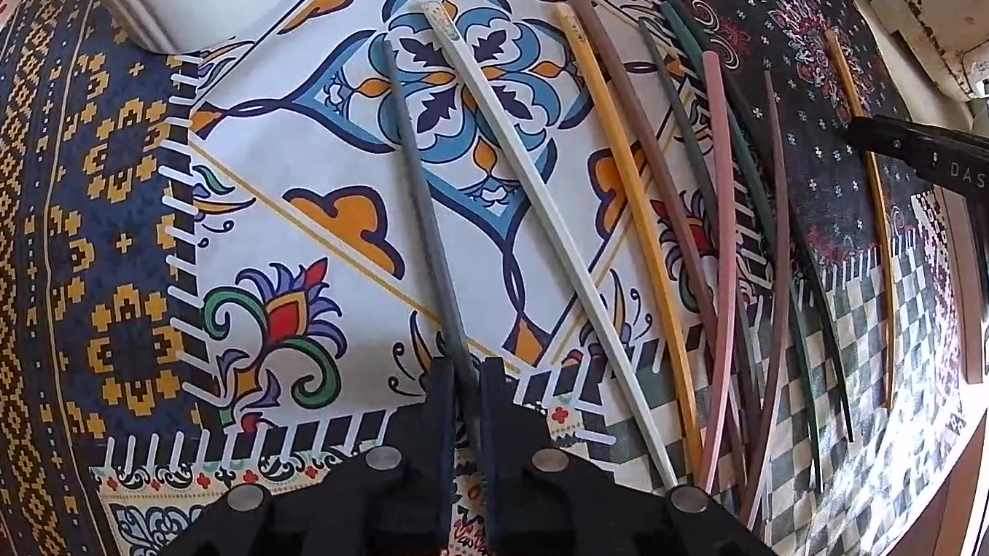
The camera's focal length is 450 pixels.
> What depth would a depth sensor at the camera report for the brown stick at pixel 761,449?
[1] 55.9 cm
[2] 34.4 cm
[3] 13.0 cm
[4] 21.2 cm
[3]
